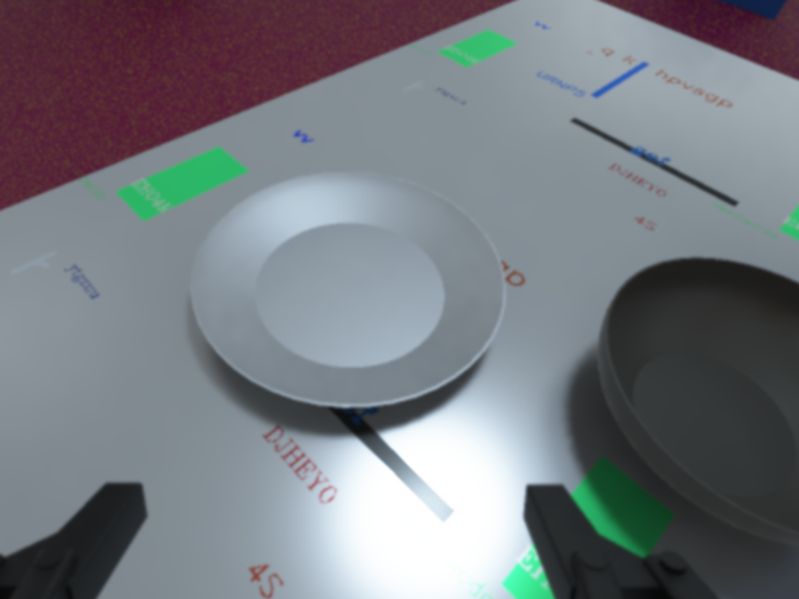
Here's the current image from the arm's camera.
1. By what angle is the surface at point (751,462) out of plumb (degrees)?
90
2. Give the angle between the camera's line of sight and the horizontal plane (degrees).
50
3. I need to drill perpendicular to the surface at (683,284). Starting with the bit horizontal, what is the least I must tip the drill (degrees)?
24
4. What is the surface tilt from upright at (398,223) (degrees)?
64
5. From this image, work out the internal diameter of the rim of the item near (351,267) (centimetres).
20.8
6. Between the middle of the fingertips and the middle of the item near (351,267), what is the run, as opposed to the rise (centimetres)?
19.9
